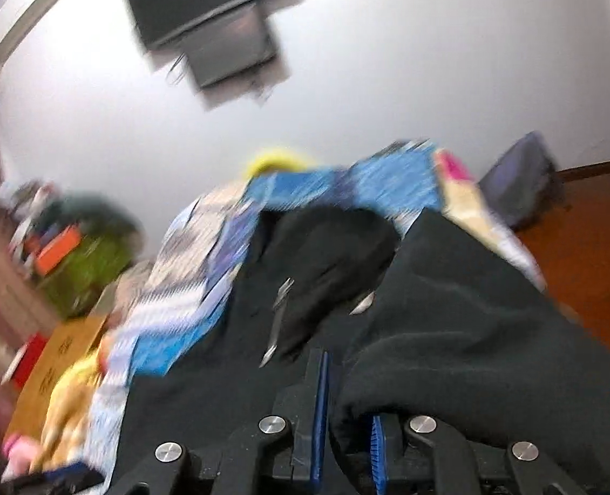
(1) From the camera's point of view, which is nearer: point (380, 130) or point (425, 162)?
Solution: Should be point (425, 162).
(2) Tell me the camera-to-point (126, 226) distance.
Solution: Roughly 5.5 feet.
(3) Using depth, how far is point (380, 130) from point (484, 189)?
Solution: Roughly 1.8 feet.
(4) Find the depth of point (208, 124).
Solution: Maybe 4.8 feet.
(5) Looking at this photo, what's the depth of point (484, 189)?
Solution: 4.3 feet or so.
